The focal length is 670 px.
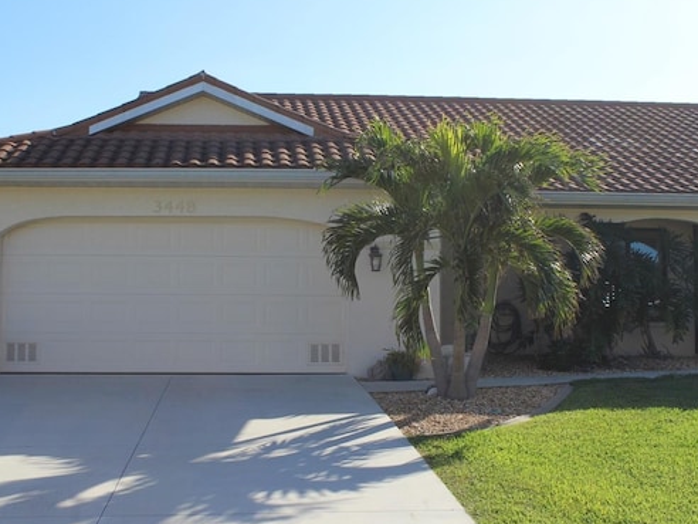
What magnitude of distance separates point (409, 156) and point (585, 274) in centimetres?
244

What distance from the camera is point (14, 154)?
391 inches

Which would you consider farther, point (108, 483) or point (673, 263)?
point (673, 263)

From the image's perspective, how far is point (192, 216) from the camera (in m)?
10.2

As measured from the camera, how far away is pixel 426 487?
5.33m

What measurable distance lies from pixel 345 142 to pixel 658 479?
7.25 m

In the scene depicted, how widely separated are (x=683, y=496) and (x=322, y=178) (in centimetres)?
635

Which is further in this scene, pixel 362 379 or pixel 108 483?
pixel 362 379

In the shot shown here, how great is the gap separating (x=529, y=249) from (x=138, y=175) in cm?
556

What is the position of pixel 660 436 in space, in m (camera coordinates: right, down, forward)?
(3.08, 1.73, 6.75)

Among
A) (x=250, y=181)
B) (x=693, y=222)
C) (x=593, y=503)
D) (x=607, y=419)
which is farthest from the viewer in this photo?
(x=693, y=222)

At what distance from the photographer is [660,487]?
17.2ft

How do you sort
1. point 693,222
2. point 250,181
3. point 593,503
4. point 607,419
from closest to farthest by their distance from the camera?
point 593,503 < point 607,419 < point 250,181 < point 693,222

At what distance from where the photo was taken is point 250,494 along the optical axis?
514 cm

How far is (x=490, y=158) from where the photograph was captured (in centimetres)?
759

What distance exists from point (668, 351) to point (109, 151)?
34.9 feet

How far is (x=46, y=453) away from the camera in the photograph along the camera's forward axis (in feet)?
20.2

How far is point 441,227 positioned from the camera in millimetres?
8045

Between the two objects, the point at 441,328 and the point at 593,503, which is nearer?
the point at 593,503

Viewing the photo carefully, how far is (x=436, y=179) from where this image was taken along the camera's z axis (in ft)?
25.9

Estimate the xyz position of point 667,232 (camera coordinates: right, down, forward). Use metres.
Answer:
(5.71, -0.53, 12.30)

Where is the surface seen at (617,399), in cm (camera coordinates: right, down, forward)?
(341, 175, 864)

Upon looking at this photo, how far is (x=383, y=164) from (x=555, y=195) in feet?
13.6
